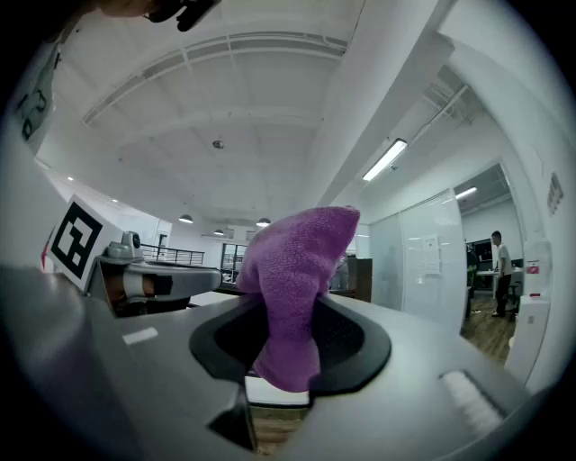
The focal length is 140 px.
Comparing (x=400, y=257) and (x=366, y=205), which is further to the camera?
(x=366, y=205)

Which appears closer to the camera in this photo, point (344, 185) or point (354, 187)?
point (344, 185)

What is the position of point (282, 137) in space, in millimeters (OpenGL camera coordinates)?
(-166, 1916, -2649)

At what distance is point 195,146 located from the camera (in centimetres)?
278.0

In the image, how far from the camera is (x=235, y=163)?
3.549m

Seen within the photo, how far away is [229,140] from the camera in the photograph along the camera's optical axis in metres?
2.731

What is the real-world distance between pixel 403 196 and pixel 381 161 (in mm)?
1052

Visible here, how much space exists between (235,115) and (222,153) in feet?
4.291

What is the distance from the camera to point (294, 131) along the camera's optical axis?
97.73 inches

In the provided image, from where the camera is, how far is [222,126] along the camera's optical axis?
90.83 inches

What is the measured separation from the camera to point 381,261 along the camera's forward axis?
3026 mm

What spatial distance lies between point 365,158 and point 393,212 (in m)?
2.419

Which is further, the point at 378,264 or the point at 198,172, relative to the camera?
the point at 198,172

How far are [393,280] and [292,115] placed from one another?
3965 mm

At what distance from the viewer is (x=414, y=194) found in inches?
82.27

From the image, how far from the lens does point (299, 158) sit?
10.716 ft

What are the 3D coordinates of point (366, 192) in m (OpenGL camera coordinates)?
(2.124, 0.920, -3.411)

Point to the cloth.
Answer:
(292, 289)
